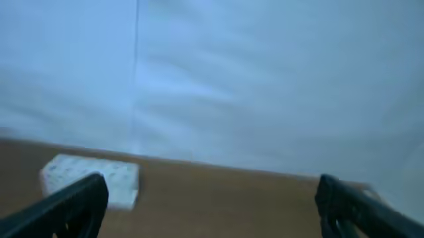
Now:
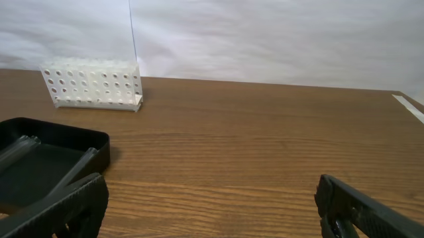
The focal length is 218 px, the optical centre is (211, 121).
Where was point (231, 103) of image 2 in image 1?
[221, 199]
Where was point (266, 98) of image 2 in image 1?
[253, 193]
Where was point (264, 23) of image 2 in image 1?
[255, 125]
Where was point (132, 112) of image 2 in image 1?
[127, 210]
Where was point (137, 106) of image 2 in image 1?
[132, 204]
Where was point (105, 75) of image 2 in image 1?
hidden
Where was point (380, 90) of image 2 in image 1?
[352, 183]
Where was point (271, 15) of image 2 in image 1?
[262, 120]
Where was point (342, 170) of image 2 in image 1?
out of view
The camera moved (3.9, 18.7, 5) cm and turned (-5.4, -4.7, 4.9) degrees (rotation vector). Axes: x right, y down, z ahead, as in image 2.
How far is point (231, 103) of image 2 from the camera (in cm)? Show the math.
Match in image 1: (221, 199)
Lens distortion: small
With the camera's turn undone = (221, 199) rotated by (5.4, 4.7, -4.9) degrees = (244, 175)
Disparity in y = 175 - 103 = 72 px
Pixels from centre = 175 - 121 = 54 px
Depth = (focal length * move down - pixels from centre * move ahead) / disparity = (218 * 18.7 - 54 * 5) / 72 = (4076.6 - 270) / 72 = 3806.6 / 72 = 52.9 cm
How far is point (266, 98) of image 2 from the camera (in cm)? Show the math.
Match in image 1: (253, 193)
Lens distortion: small
With the camera's turn undone = (253, 193) rotated by (5.4, 4.7, -4.9) degrees = (276, 168)
Disparity in y = 168 - 98 = 70 px
Pixels from centre = 168 - 121 = 47 px
Depth = (focal length * move down - pixels from centre * move ahead) / disparity = (218 * 18.7 - 47 * 5) / 70 = (4076.6 - 235) / 70 = 3841.6 / 70 = 54.9 cm
